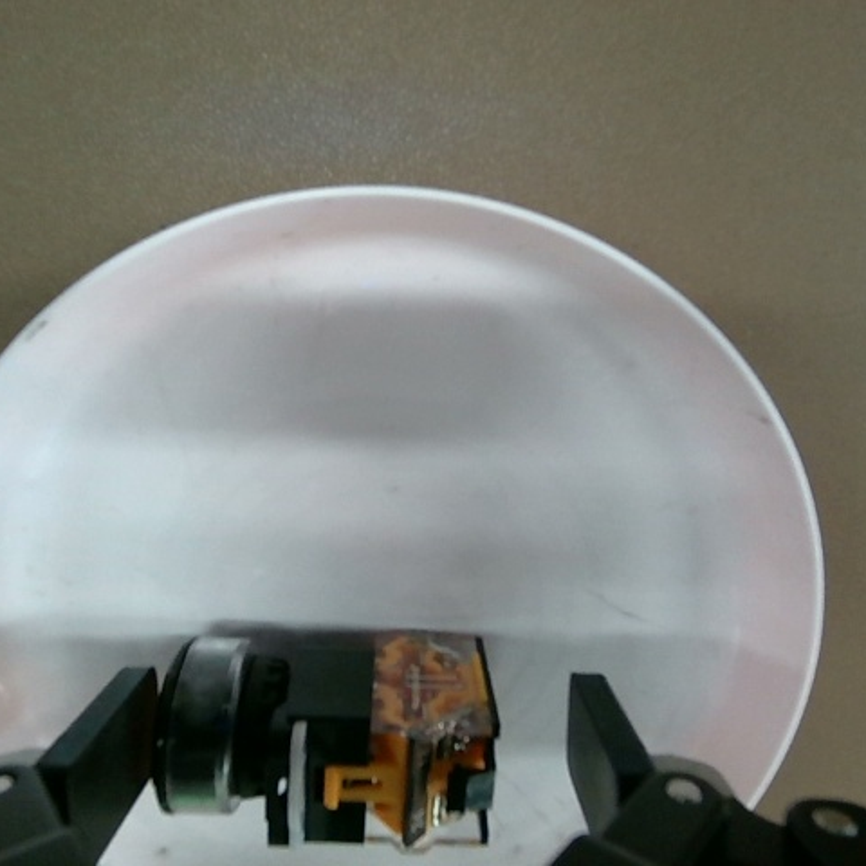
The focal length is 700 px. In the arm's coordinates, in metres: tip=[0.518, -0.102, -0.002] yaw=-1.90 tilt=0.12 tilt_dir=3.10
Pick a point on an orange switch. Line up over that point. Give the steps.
Orange switch: pixel (377, 740)
Where the gripper would land: (369, 690)
Gap right in the picture ≈ 0.002 m
Gap up in the picture ≈ 0.009 m (as if seen from straight overhead; perspective puts the point's pixel below the landing spot)
Picture right, in the arm's axes = (cos(yaw), sin(yaw)) = (cos(-1.90), sin(-1.90)) = (-0.323, -0.946)
Picture up, in the arm's axes = (-sin(yaw), cos(yaw)) = (0.946, -0.323)
Move = gap right * picture right + gap up * picture up = 0.002 * (-0.323, -0.946) + 0.009 * (0.946, -0.323) = (0.008, -0.005) m
Goal = tip + move = (0.518, -0.102) + (0.008, -0.005) = (0.526, -0.107) m
Distance to move = sqrt(0.008^2 + (-0.005)^2) = 0.009 m
Lined up already (within 0.02 m)? 0.009 < 0.02, so yes
